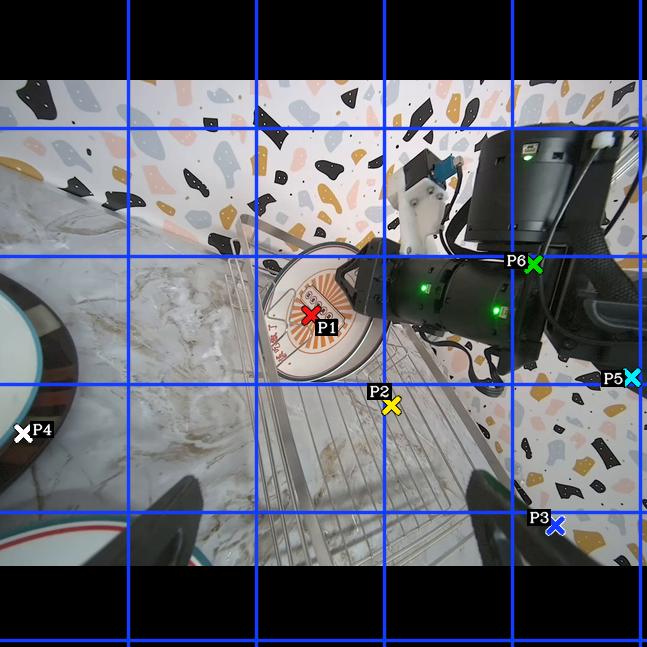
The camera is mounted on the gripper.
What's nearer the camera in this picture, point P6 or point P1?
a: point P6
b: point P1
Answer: a: point P6
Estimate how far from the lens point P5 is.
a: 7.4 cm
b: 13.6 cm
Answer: b: 13.6 cm
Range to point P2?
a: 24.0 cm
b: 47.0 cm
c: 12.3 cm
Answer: b: 47.0 cm
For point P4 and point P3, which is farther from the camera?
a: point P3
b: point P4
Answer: a: point P3
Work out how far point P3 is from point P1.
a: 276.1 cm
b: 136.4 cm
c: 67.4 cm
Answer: c: 67.4 cm
